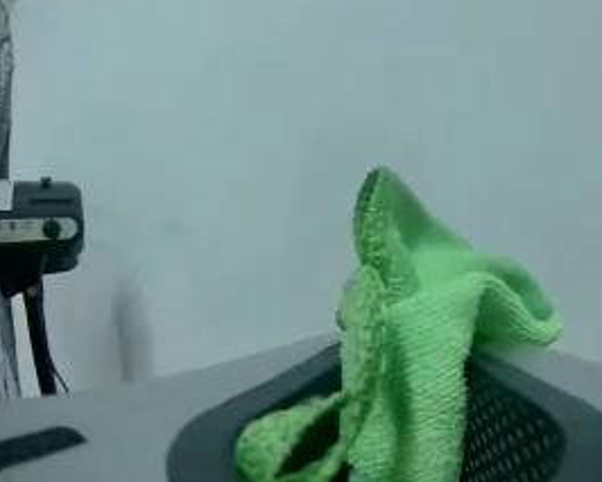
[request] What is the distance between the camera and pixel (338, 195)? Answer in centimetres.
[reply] Somewhere near 62.1 cm.
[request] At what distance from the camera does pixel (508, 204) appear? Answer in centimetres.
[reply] Estimated at 51.7 cm.
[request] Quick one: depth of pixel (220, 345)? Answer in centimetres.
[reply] Its depth is about 75.5 cm.
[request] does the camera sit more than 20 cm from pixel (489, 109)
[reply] Yes
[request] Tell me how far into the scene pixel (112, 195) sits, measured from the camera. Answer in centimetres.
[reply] I'd estimate 82.1 cm.
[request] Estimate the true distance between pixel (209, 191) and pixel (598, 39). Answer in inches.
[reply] They're about 32.9 in apart.
